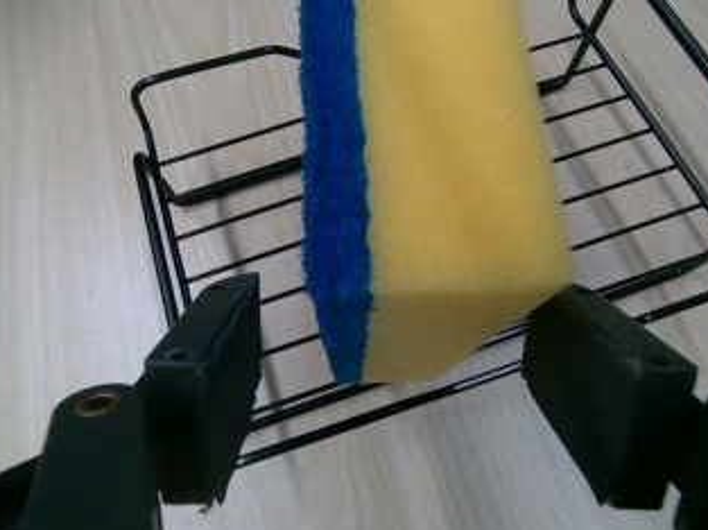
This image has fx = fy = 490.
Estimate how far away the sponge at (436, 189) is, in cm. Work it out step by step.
Actual span ≈ 3.4 cm
Opposite edges: (303, 192), (554, 188)
Span in the image = √((554 - 303)² + (192 - 188)²) = 251 px
Depth = focal length × actual span / span in the image = 490 × 3.4 / 251 = 6.6 cm
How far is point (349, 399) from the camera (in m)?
0.20
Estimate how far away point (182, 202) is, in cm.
22.9
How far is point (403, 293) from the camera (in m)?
0.06
